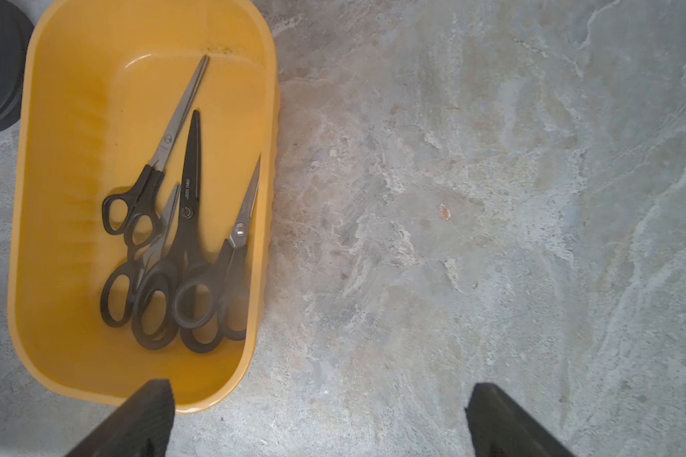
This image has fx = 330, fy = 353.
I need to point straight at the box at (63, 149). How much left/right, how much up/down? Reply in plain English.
18.9 cm to the left and 1.4 cm up, then it's aligned.
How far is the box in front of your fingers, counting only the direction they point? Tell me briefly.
The box: 17.2 cm.
